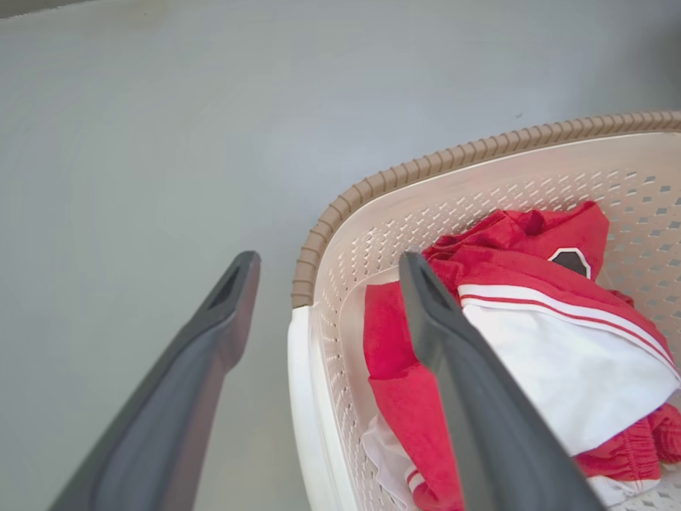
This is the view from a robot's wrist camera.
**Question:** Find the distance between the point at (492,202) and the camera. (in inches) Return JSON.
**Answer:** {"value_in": 9.4}

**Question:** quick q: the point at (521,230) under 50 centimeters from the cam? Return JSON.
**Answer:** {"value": true}

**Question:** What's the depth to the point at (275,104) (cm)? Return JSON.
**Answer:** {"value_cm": 27.3}

